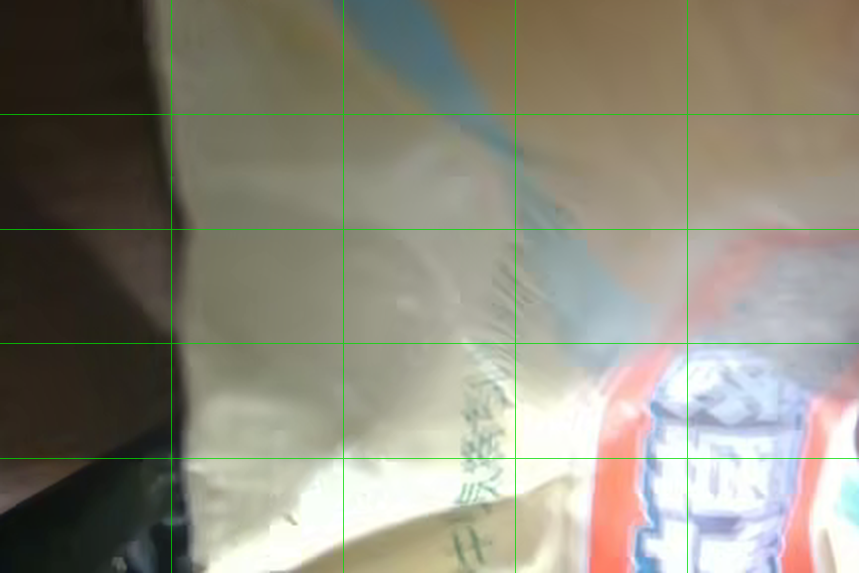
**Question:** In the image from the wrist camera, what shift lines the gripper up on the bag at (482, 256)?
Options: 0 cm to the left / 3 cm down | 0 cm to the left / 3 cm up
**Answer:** 0 cm to the left / 3 cm up

